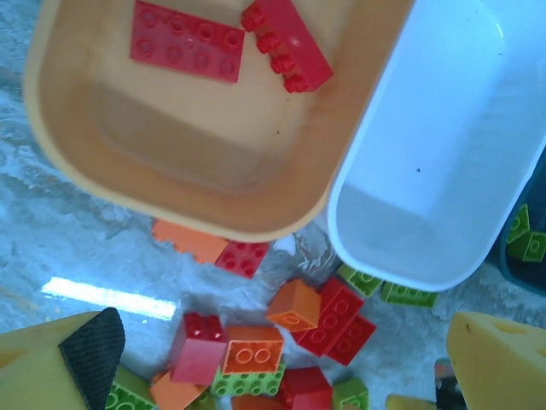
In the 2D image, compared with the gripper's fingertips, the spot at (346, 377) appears lower.
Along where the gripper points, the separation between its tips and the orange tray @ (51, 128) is 8 cm.
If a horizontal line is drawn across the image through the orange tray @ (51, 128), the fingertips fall below it.
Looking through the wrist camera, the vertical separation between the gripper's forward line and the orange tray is 4 cm up.
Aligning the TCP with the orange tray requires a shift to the left.
